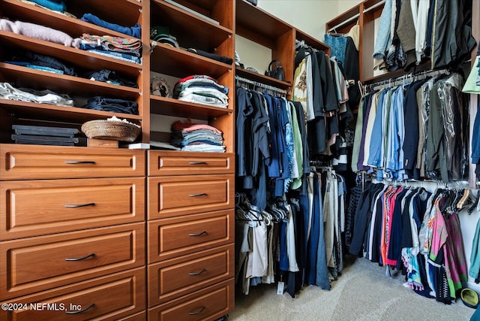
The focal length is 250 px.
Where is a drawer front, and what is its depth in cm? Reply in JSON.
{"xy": [189, 195], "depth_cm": 154.5}
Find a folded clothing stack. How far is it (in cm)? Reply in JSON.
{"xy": [113, 46], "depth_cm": 136.9}
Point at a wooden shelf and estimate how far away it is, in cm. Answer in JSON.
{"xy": [186, 108], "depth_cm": 172.9}
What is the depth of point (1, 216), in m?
1.077
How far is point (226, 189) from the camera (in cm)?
171.0
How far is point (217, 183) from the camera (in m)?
1.662
